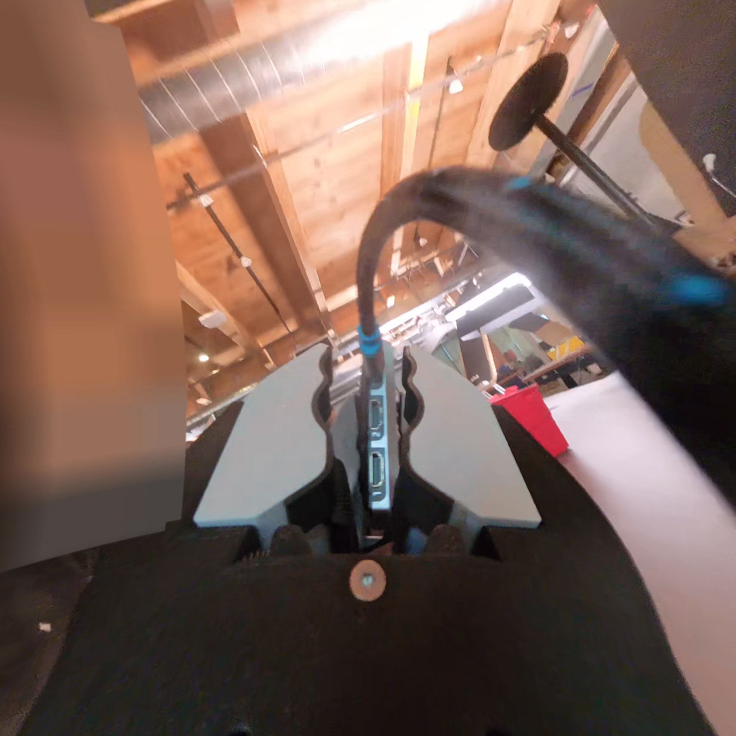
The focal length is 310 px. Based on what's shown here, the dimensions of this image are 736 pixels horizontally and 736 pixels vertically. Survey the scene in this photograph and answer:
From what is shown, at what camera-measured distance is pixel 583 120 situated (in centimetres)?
417.1

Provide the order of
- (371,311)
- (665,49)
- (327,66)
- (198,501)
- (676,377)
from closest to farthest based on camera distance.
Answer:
(676,377) < (198,501) < (371,311) < (665,49) < (327,66)

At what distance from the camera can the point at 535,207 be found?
3.9cm

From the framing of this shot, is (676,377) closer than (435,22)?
Yes

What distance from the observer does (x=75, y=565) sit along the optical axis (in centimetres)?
25.2

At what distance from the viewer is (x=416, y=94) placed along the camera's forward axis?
89.07 inches

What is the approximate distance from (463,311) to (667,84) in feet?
1.928

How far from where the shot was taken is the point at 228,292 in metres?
3.870

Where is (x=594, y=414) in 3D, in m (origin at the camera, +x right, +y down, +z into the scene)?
(0.405, 0.084, 0.552)

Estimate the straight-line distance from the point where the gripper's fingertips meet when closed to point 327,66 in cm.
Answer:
214.7

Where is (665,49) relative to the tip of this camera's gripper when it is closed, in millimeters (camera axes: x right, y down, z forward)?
(394, -413, 264)

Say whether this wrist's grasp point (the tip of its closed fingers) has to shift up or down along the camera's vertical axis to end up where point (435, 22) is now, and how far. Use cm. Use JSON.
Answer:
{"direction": "up", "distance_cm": 188.3}

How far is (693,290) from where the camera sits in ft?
0.106

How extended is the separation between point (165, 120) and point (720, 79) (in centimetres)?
193.4

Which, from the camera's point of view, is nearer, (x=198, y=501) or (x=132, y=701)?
(x=132, y=701)

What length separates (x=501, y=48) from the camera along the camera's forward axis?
2.840m

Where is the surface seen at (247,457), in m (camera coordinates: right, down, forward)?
(-0.030, 0.022, 0.076)

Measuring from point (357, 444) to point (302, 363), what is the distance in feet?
0.257

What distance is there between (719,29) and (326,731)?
0.672m

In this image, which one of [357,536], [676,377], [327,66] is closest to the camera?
[676,377]

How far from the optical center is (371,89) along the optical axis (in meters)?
2.621

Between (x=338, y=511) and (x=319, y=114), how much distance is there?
3.297 metres

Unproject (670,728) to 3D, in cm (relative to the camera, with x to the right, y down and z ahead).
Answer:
(3.9, 4.6, 4.0)

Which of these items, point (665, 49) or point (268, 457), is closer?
point (268, 457)

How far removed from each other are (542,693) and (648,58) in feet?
2.351

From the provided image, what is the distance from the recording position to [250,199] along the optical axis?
9.606 feet

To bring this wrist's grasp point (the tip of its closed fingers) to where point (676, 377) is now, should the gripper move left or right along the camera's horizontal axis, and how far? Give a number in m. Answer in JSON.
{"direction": "right", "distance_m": 0.034}
